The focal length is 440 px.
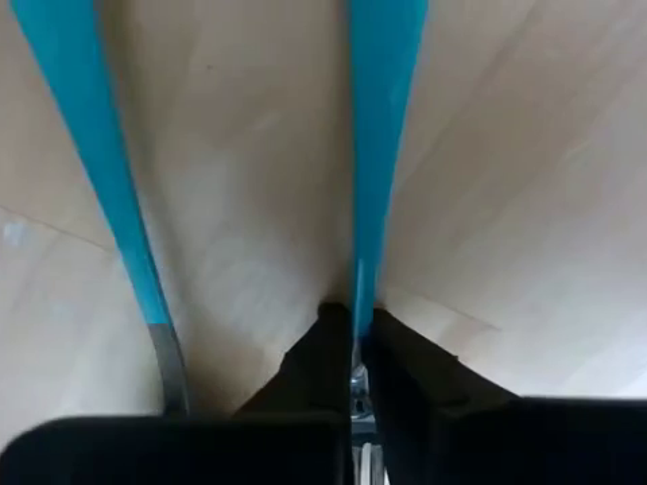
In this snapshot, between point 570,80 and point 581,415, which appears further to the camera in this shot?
point 570,80

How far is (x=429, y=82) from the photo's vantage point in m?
0.070

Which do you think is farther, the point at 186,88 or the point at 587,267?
the point at 587,267

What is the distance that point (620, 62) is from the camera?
0.070m

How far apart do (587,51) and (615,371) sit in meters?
0.085

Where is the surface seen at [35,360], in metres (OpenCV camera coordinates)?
(-0.066, 0.027, 0.097)

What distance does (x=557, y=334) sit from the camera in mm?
105

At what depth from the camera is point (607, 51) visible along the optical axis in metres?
0.069

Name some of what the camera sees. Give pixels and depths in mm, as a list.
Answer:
- blue-handled utensil [383,121]: 73 mm

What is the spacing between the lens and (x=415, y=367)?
0.072m

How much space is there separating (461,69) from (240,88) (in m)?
0.035

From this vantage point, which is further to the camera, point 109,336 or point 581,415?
point 109,336

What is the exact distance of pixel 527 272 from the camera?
0.306 ft

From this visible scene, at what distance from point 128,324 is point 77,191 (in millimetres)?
32

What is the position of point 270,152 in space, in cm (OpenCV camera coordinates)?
(-0.9, -1.5, 7.4)

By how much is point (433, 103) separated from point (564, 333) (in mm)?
67

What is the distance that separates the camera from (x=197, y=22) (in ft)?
0.205

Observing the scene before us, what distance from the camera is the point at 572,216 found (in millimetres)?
86
